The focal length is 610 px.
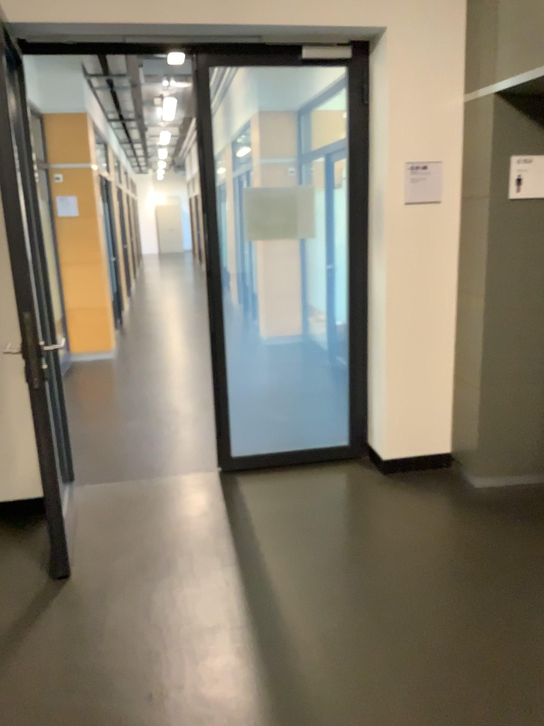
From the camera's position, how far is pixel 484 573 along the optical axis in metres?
2.66

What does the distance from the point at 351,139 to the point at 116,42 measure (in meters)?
1.34

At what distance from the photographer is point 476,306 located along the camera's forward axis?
3328 mm

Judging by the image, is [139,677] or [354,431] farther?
[354,431]

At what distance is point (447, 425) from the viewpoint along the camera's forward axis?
3691mm

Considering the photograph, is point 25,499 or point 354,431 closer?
point 25,499

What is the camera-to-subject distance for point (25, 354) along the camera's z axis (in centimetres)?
262

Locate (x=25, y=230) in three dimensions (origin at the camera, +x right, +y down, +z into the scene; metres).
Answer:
(-0.97, -0.50, 2.42)

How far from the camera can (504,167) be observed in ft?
10.1

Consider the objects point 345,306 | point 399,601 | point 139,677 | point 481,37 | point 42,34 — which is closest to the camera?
point 139,677

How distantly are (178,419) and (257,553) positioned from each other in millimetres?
1990

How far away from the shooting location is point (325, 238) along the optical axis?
3.61m

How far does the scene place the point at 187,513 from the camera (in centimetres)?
329

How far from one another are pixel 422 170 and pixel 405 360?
3.48ft

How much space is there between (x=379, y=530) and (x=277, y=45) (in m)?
2.55

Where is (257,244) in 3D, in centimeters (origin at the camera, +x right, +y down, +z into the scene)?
(-8, -64, 355)

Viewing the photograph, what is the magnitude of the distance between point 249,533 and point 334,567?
509mm

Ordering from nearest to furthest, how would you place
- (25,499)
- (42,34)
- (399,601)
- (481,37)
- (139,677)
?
(139,677) → (399,601) → (42,34) → (481,37) → (25,499)

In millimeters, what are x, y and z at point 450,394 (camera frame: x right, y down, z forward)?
(1069, 233, 3635)

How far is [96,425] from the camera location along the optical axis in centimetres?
460

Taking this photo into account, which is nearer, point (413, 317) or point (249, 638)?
point (249, 638)

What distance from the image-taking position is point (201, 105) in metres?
3.38

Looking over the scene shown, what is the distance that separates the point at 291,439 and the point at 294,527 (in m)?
0.83
